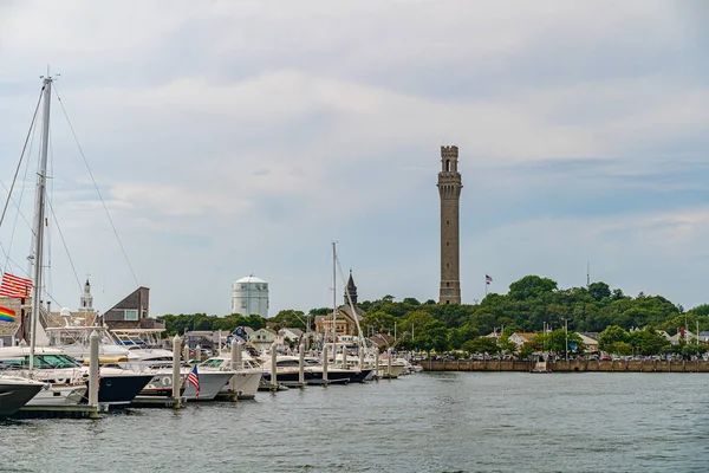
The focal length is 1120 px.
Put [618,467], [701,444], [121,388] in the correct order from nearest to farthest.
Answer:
[618,467] < [701,444] < [121,388]

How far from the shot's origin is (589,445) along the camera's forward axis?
56.2 meters

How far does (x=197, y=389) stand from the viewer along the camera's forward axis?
252ft

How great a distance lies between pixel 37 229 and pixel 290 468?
27011 mm

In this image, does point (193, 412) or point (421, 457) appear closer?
point (421, 457)

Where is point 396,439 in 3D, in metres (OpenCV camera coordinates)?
(2.19, 10.58, 58.53)

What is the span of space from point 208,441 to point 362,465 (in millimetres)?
10459

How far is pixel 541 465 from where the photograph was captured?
159 feet

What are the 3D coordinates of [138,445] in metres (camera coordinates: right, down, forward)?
(-10.22, 9.89, 53.12)

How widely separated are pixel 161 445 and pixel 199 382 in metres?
24.6

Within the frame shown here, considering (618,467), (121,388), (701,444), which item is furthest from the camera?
(121,388)

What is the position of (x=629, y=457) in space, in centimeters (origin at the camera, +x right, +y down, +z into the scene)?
(1259, 1010, 5138)

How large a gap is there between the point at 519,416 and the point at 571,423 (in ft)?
19.9

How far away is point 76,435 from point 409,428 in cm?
1926

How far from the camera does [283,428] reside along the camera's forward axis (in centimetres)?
6303

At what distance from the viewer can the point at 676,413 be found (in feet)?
257

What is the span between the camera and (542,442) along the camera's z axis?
2245 inches

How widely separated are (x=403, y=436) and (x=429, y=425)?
7667 mm

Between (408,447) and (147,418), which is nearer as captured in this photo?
(408,447)

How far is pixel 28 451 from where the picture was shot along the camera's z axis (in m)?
50.4

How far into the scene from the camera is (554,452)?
2087 inches

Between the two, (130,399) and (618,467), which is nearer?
(618,467)

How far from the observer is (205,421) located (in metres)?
65.1
